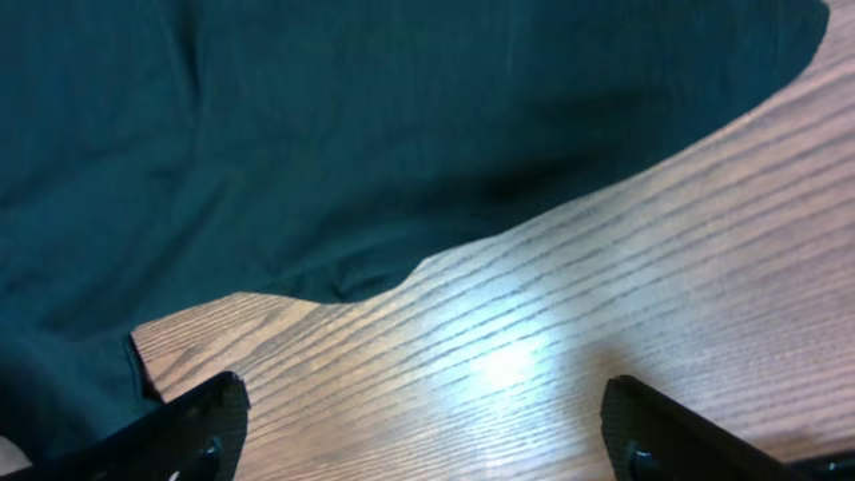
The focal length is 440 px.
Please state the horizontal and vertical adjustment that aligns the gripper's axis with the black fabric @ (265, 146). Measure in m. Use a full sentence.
Before approaching the black fabric @ (265, 146), the arm must first move 0.088 m to the left and 0.019 m up.

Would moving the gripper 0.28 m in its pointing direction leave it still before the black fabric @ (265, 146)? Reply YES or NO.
NO

